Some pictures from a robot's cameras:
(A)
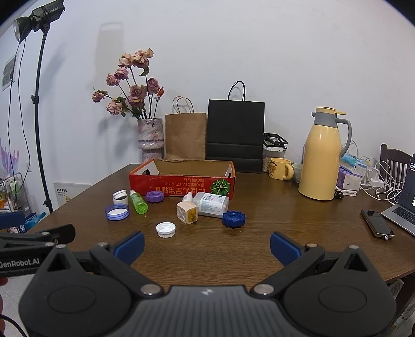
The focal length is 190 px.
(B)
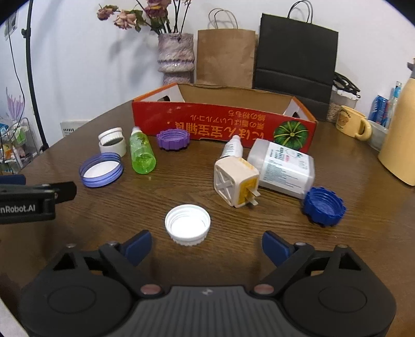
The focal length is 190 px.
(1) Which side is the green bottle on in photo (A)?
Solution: Left.
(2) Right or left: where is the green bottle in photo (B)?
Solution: Left.
